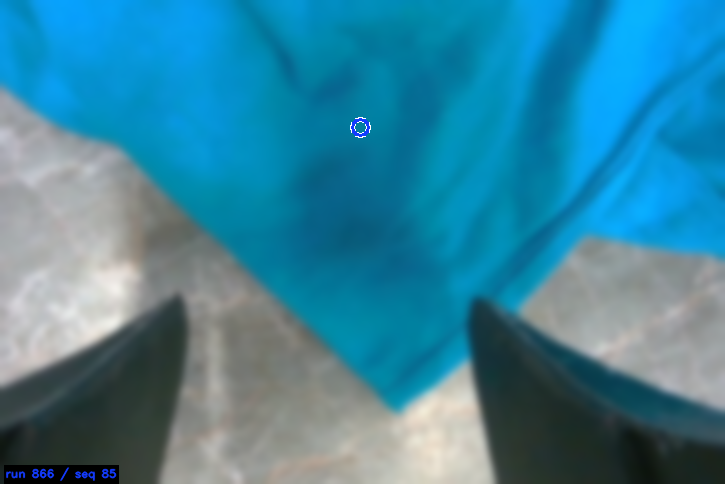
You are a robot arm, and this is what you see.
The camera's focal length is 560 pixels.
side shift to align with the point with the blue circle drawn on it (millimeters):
10 right
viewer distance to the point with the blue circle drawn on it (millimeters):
169
